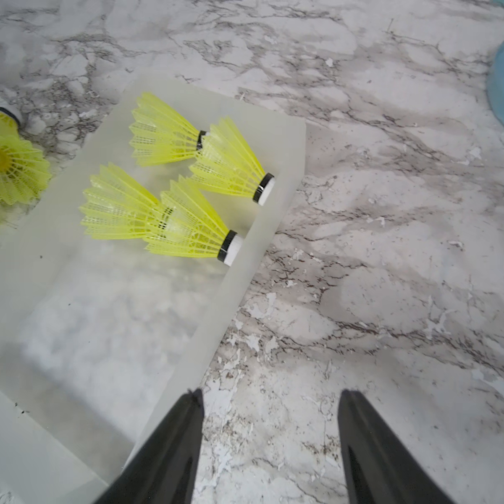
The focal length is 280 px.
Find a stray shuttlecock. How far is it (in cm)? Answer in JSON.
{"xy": [119, 207], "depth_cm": 21.8}
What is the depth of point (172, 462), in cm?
7.3
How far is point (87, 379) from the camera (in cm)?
22.5
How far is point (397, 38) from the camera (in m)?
0.32
